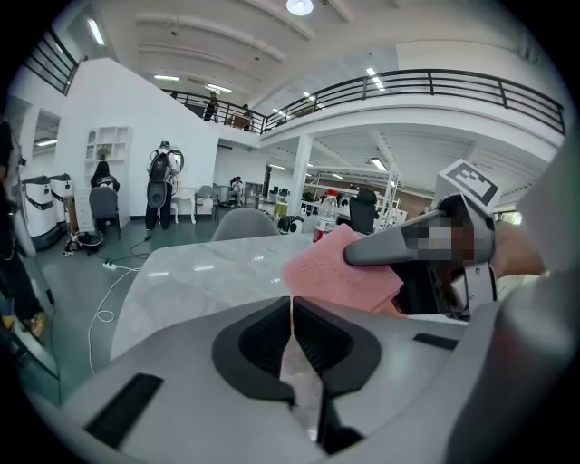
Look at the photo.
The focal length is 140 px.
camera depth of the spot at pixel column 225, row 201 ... 453.4 cm
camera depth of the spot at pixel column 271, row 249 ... 45.0 cm
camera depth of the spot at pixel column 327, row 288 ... 13.4 cm
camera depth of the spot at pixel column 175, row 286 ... 21.1 cm
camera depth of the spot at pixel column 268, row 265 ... 35.6 cm
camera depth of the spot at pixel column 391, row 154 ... 293.1 cm
